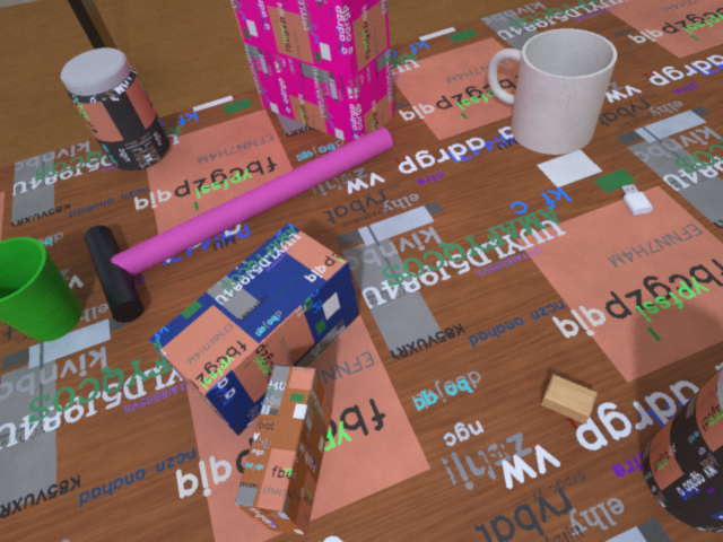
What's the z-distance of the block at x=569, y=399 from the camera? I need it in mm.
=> About 366 mm
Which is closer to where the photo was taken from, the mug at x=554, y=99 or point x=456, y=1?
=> The mug at x=554, y=99
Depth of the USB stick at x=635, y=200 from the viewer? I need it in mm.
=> About 481 mm
